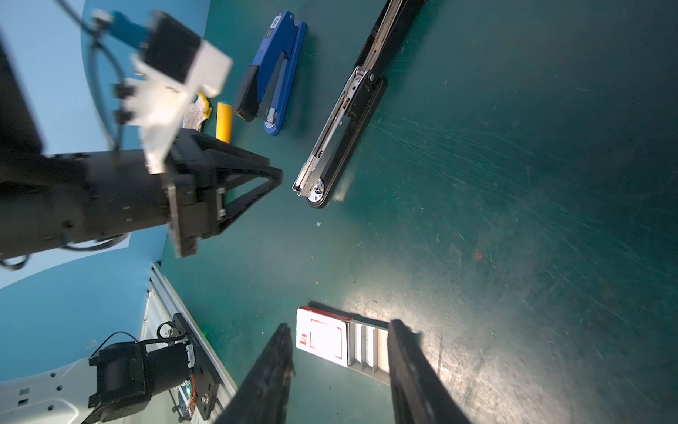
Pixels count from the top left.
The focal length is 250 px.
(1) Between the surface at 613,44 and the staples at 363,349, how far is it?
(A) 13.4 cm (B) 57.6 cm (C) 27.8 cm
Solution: (C)
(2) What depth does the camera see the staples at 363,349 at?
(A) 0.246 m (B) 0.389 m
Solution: (A)
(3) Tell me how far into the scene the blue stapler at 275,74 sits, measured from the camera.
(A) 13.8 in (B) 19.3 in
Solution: (A)
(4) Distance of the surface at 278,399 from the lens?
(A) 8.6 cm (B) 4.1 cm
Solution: (A)
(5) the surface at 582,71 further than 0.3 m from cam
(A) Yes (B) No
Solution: (B)
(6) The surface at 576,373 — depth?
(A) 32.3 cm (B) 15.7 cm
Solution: (B)
